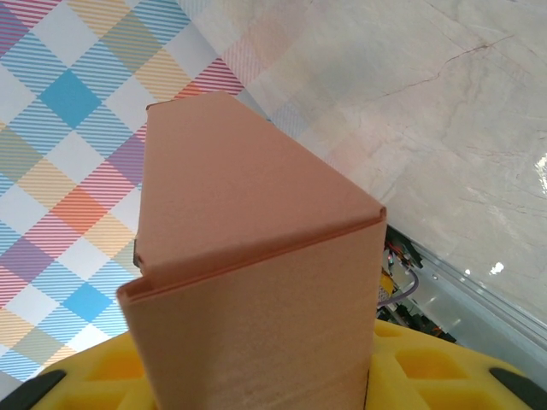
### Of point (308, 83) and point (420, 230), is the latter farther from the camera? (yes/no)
Yes

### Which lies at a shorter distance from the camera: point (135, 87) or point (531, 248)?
point (531, 248)

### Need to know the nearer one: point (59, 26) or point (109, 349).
point (109, 349)

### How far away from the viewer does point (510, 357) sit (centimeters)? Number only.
50.1

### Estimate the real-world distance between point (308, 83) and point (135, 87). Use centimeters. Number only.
50.4

